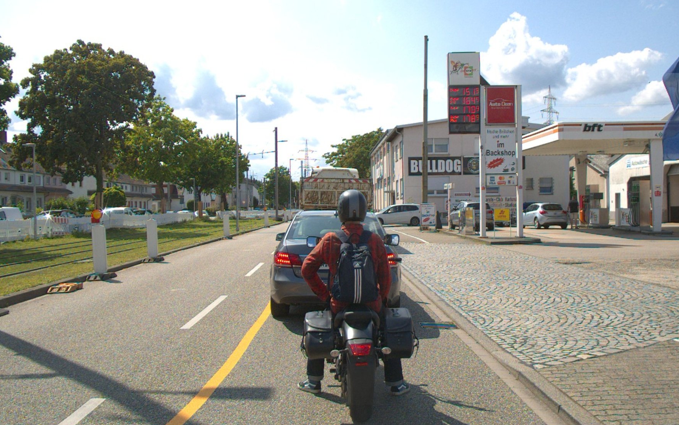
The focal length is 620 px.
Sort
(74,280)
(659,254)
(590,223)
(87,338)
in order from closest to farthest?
(87,338)
(74,280)
(659,254)
(590,223)

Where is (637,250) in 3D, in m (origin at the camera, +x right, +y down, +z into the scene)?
(9.34, 1.13, 19.33)

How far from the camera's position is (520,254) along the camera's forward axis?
17.7 m

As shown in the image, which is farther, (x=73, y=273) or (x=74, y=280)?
(x=73, y=273)

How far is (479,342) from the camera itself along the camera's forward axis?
7.44m

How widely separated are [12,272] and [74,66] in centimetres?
2503

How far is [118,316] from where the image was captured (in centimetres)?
902

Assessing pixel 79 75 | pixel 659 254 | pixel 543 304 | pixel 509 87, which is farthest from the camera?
pixel 79 75

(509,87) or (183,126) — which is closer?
(509,87)

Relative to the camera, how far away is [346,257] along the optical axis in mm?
4605

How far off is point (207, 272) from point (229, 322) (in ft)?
22.5

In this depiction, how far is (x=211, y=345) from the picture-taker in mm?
7051

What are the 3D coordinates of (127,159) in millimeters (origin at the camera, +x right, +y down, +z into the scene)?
(-15760, -3774, 46310)

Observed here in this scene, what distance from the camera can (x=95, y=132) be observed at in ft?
128

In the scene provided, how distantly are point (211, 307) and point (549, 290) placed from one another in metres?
5.67

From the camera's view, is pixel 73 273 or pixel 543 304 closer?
pixel 543 304

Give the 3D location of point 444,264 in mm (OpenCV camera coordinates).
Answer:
(2734, 1288, 16135)

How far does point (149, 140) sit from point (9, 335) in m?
49.2

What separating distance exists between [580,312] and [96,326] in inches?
261

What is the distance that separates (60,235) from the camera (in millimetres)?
33994

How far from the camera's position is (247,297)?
10.7 metres

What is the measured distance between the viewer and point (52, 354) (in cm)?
678

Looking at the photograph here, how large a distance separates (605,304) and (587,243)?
49.0 feet
